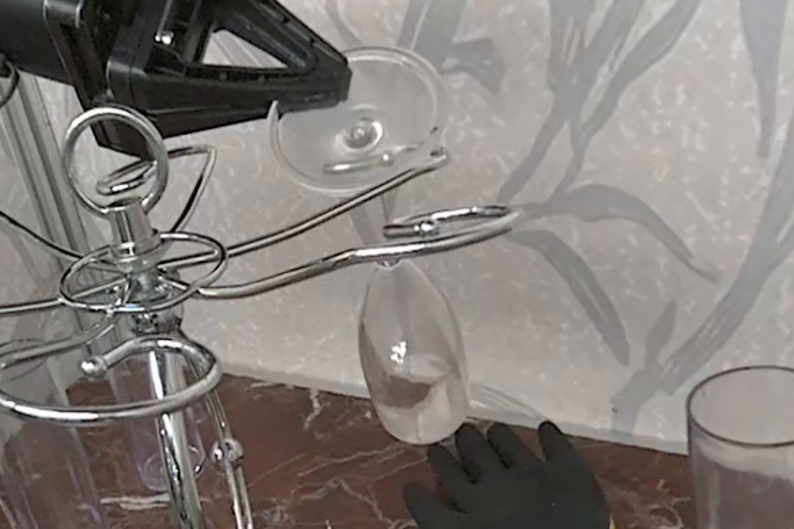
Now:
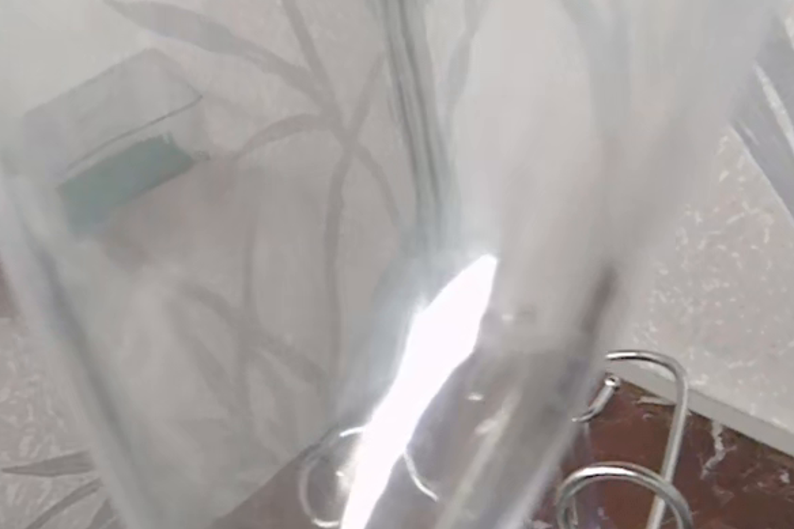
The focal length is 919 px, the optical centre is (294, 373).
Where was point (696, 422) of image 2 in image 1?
[299, 392]
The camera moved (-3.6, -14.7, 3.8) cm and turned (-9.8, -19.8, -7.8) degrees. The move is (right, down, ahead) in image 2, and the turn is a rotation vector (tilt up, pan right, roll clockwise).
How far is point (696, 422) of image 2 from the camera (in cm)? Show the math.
Match in image 1: (299, 392)
Lens distortion: small
With the camera's turn undone = (299, 392) rotated by (9.8, 19.8, 7.8) degrees = (641, 252)
Parallax in y = 252 - 422 = -170 px
Pixels from centre = 252 - 373 = -121 px
Depth = (focal length × move down - pixels from centre × move ahead) / parallax = (919 × (-14.7) - (-121) × 3.8) / (-170) = (-13509.3 - (-459.8)) / (-170) = -13049.5 / (-170) = 76.8 cm
